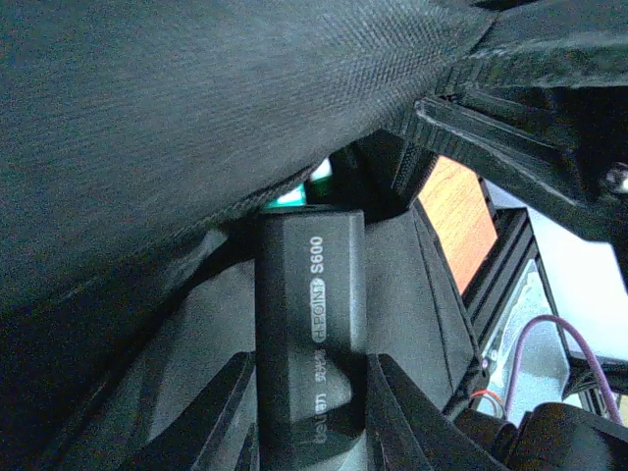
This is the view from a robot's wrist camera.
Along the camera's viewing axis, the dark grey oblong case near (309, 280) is 0.080 m out.
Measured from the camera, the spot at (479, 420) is 0.330 m away.
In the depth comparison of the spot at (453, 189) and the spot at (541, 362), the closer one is the spot at (453, 189).
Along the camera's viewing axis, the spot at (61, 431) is 0.109 m out.
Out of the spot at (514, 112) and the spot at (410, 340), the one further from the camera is the spot at (410, 340).
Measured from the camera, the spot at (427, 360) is 0.172 m away.
